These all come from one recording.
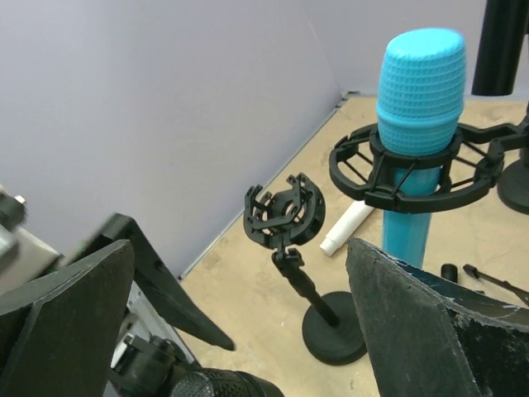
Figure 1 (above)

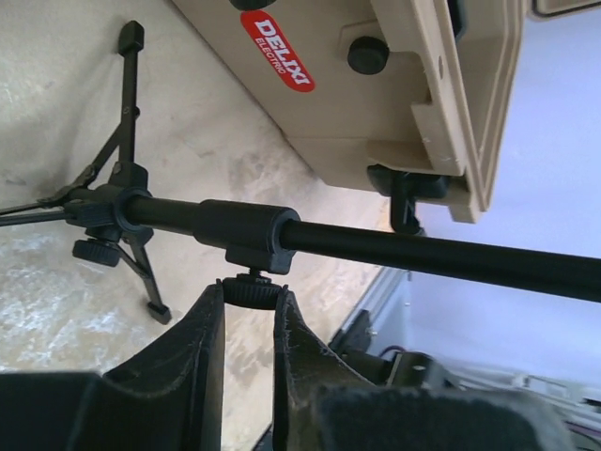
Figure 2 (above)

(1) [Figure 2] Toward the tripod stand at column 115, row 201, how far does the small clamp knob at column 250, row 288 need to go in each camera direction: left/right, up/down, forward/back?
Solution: 2.5 in left, 1.3 in up, 2.0 in forward
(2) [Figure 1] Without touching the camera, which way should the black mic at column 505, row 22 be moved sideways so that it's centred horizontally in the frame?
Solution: left
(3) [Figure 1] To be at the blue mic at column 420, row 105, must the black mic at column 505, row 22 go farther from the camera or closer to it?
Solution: closer
